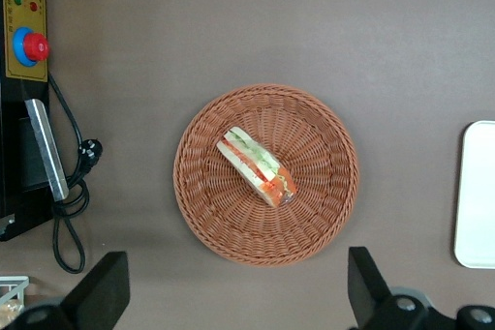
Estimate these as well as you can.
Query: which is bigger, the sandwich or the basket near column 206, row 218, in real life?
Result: the basket
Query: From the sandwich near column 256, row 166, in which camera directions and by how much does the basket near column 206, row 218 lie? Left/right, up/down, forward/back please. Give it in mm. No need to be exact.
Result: 89 millimeters to the left, 93 millimeters down, 81 millimeters forward
